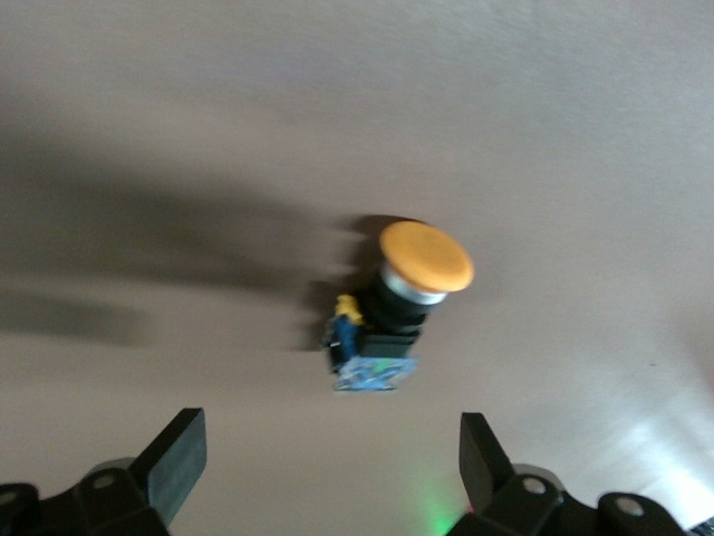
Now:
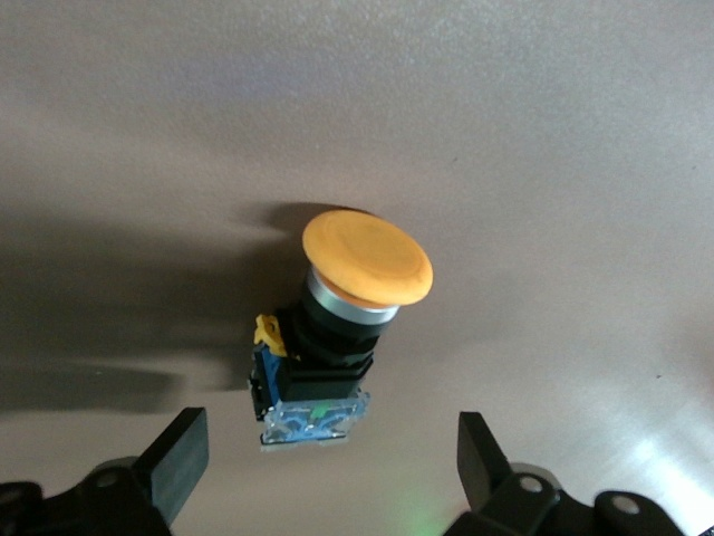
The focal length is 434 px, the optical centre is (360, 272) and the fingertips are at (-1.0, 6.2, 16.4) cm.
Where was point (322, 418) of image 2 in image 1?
[381, 373]
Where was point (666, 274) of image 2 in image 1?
[659, 276]
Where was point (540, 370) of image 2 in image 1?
[548, 351]
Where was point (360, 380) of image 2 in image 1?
[412, 345]
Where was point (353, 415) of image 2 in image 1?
[402, 373]
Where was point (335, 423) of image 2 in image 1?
[388, 378]
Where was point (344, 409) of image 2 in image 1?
[397, 367]
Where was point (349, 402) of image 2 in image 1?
[402, 362]
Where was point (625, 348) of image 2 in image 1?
[622, 338]
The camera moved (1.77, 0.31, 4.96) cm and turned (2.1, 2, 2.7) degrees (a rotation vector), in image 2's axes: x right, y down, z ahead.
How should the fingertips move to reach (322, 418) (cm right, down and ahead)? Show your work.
Match in image 1: (381, 373)
Lens distortion: small
With the camera's turn undone = (381, 373) rotated by (-2.1, -2, -2.7) degrees = (371, 389)
Parallax in x = 371 - 322 = 49 px
Pixels from centre = 371 - 360 = 11 px
Depth = (focal length * move right - pixels from centre * move ahead) / parallax = (434 * 1.77 - 11 * 4.96) / 49 = (768.18 - 54.56) / 49 = 713.62 / 49 = 14.6 cm
Right of the camera = (x - centre x) * depth / focal length = (322 - 360) * 14.6 / 434 = -1.3 cm
Down from the camera = (y - centre y) * depth / focal length = (418 - 272) * 14.6 / 434 = 4.9 cm
From the fingertips = (right, down, depth) - fingertips = (-1.3, 4.9, 14.6) - (-1.0, 6.2, 16.4) = (-0.3, -1.3, -1.8) cm
Would the fingertips close on that exact spot? maybe
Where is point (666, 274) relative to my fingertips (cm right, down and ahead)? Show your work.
Match in image 1: (659, 276)
Lens distortion: small
With the camera's turn undone = (659, 276) rotated by (-2.1, -2, -2.7) degrees = (638, 278)
Parallax in x = 638 - 666 = -28 px
Pixels from centre = 638 - 360 = 278 px
Depth = (focal length * move right - pixels from centre * move ahead) / parallax = (434 * 1.77 - 278 * 4.96) / (-28) = (768.18 - 1378.88) / (-28) = -610.7 / (-28) = 21.8 cm
Right of the camera: about 15.5 cm
Down from the camera: about 0.1 cm
From the fingertips = (right, down, depth) - fingertips = (15.5, 0.1, 21.8) - (-1.0, 6.2, 16.4) = (16.5, -6.1, 5.4) cm
Would the fingertips close on that exact spot? no
